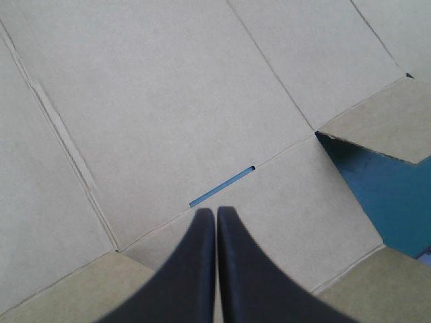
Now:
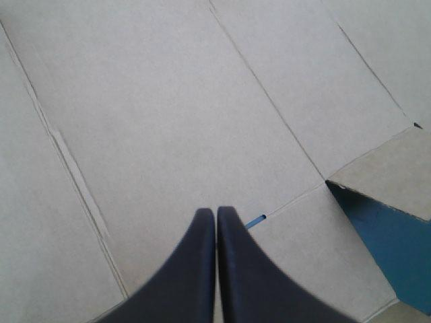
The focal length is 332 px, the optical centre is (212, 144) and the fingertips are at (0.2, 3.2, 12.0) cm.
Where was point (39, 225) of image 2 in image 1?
[23, 176]
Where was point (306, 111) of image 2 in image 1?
[296, 62]
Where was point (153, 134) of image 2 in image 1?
[139, 87]
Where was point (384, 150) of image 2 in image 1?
[375, 100]
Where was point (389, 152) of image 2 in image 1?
[380, 102]
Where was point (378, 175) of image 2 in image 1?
[368, 124]
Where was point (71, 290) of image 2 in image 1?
[58, 239]
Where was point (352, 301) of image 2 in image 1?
[340, 247]
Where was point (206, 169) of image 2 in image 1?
[194, 121]
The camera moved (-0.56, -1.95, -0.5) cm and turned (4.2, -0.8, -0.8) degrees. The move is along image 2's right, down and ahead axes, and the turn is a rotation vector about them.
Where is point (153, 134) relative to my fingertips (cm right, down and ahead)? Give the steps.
Match in image 1: (139, 87)
Lens distortion: small
Without the rotation = (139, 87) rotated by (-4.2, 0.8, 0.8) degrees = (145, 111)
Shift in y = 111 − 134 = -23 px
Pixels from centre = 111 − 144 = -33 px
Depth = (focal length × move down − pixels from centre × move ahead) ÷ shift = (332 × (-1.95) − (-33) × (-0.5)) ÷ (-23) = (-647.4 − 16.5) ÷ (-23) = -663.9 ÷ (-23) = 28.9 cm
Right of the camera = (x − centre x) × depth ÷ focal length = (153 − 212) × 28.9 ÷ 332 = -5.1 cm
Down from the camera = (y − centre y) × depth ÷ focal length = (134 − 144) × 28.9 ÷ 332 = -0.9 cm
From the fingertips = (right, down, depth) − fingertips = (-5.1, -0.9, 28.9) − (0.2, 3.2, 12.0) = (-5.3, -4.1, 16.9) cm
Is that point where the fingertips would close? no
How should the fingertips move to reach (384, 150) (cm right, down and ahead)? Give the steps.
Match in image 1: (375, 100)
Lens distortion: small
Without the rotation = (375, 100) rotated by (-4.2, 0.8, 0.8) degrees = (380, 127)
Shift in y = 127 − 150 = -23 px
Pixels from centre = 127 − 144 = -17 px
Depth = (focal length × move down − pixels from centre × move ahead) ÷ shift = (332 × (-1.95) − (-17) × (-0.5)) ÷ (-23) = (-647.4 − 8.5) ÷ (-23) = -655.9 ÷ (-23) = 28.5 cm
Right of the camera ≈ 14.6 cm
Down from the camera ≈ 0.5 cm
From the fingertips = (right, down, depth) − fingertips = (14.6, 0.5, 28.5) − (0.2, 3.2, 12.0) = (14.4, -2.7, 16.5) cm
Is that point where the fingertips would close? no
